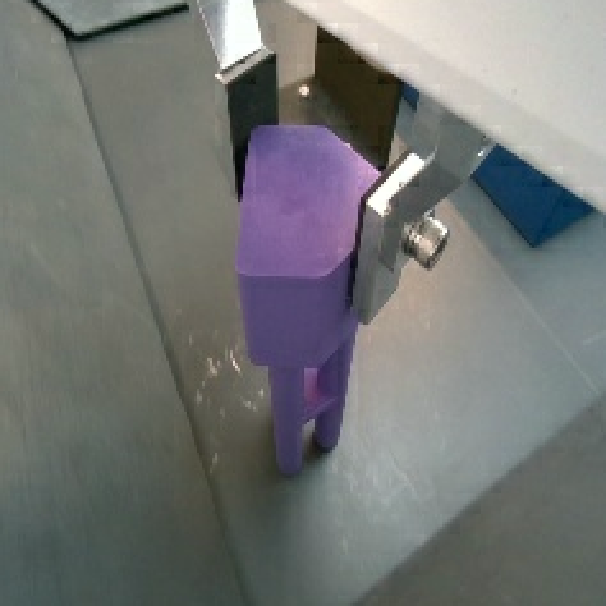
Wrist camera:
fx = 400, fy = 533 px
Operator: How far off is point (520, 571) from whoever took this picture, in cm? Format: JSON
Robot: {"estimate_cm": 18.3}
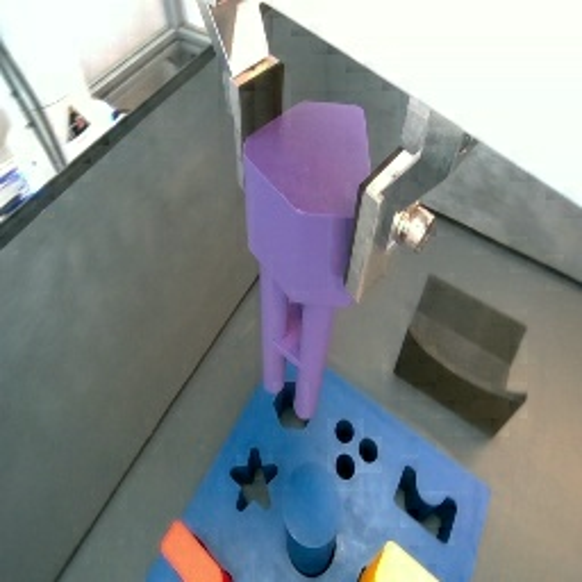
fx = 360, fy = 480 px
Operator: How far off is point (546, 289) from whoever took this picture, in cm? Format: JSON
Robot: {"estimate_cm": 48.5}
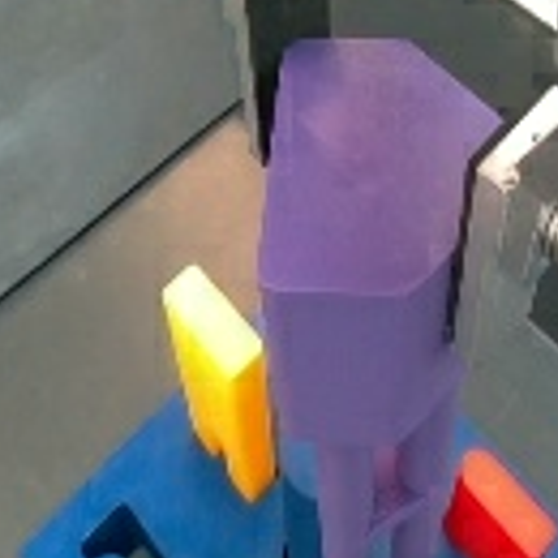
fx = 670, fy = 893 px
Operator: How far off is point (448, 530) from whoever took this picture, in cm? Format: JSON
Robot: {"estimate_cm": 36.3}
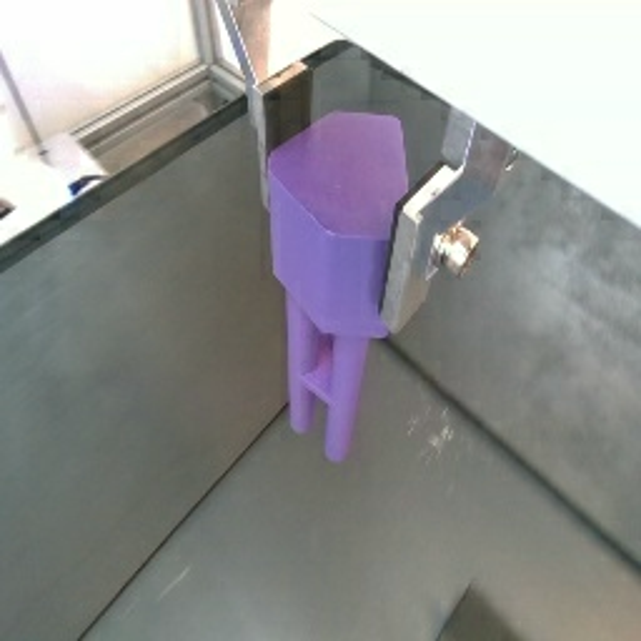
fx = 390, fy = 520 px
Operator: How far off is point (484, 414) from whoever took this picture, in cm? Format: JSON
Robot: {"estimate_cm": 39.2}
